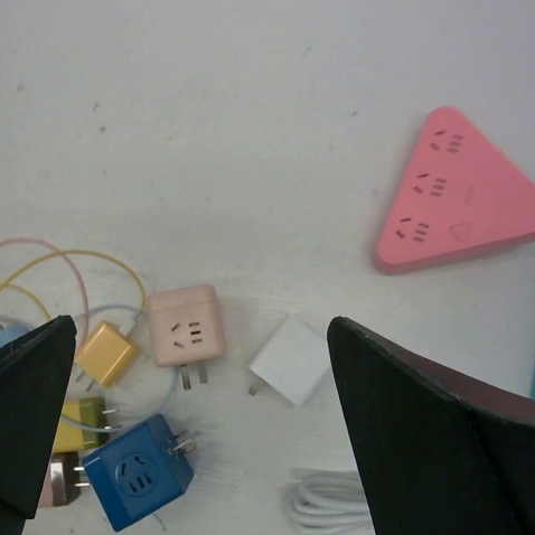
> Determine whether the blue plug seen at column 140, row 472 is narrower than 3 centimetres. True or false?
false
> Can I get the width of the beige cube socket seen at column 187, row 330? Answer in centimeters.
5.6
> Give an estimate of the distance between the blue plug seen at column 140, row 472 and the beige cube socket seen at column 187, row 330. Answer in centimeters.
11.0
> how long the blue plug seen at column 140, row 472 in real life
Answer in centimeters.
8.8
